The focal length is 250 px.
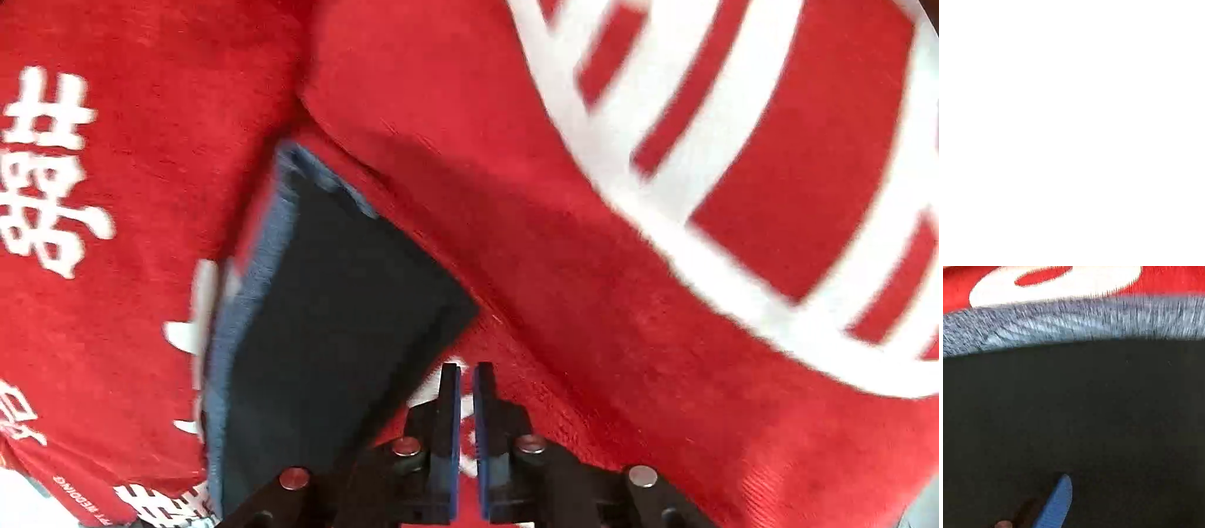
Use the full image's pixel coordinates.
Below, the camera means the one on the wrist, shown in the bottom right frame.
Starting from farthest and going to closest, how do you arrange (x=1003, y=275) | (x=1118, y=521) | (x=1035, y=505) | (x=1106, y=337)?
1. (x=1003, y=275)
2. (x=1106, y=337)
3. (x=1118, y=521)
4. (x=1035, y=505)

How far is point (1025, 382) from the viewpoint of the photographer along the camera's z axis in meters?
0.149

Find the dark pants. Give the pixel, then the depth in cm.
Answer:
[1122,426], 13.4 cm

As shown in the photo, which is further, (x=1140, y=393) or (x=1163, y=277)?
(x=1163, y=277)

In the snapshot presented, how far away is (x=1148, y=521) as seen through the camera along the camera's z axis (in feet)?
0.390

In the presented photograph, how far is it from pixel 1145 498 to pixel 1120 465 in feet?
0.073

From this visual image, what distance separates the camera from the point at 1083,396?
142 millimetres

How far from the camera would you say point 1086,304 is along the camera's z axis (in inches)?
5.60

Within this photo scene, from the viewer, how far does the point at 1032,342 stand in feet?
0.508

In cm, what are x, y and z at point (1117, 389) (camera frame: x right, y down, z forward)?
(2.4, -0.4, 14.0)

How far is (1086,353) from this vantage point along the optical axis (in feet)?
0.486

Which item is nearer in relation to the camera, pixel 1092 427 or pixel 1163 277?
pixel 1092 427

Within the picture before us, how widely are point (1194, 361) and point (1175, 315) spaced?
3.3 centimetres

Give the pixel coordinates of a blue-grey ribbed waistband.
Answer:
[1122,319]

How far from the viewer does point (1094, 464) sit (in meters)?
0.131

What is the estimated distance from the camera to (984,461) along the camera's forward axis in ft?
0.463

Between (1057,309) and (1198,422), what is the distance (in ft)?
0.343

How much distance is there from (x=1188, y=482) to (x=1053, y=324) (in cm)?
11.9

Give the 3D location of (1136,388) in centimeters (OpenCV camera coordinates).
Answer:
(3.5, -0.5, 13.8)
